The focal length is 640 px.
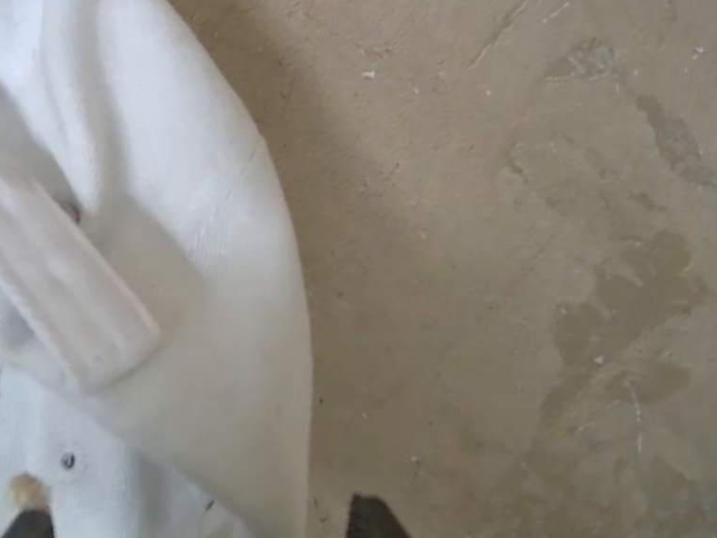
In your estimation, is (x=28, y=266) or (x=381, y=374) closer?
(x=28, y=266)

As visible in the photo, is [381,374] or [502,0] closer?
[381,374]

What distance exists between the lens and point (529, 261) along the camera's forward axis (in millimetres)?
217

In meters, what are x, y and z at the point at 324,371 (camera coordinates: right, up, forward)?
(-0.012, -0.026, 0.189)

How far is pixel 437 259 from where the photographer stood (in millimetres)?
204

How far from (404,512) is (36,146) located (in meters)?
0.139

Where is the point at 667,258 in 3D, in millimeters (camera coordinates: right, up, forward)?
(94, 6, 237)

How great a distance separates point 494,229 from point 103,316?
138mm

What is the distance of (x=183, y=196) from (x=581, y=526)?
158 mm

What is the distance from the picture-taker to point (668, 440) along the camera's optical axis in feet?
0.766

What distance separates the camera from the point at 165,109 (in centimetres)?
12.5

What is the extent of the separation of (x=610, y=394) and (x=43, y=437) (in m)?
0.168

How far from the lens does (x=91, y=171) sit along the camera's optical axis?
4.63 inches

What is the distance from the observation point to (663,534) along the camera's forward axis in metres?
0.231

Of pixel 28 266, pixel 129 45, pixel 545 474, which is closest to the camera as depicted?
pixel 28 266

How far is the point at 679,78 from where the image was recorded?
24.3cm

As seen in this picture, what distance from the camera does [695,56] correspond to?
247mm

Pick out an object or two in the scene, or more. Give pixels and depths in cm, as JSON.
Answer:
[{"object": "white strap", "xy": [44, 283], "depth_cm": 9.9}]
